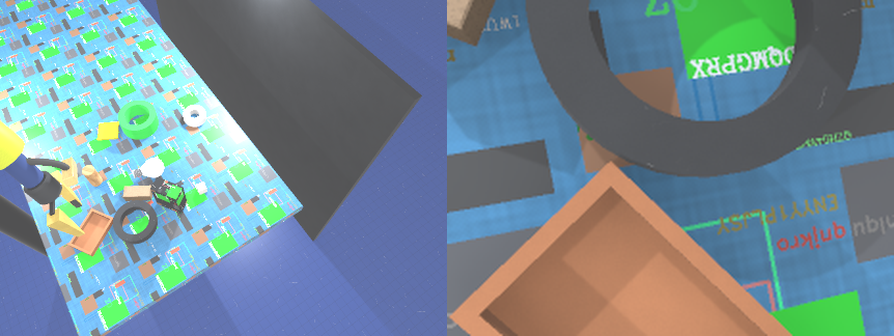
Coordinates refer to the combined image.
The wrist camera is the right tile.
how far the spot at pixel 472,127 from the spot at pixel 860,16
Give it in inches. 5 in
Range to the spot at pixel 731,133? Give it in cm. 24 cm
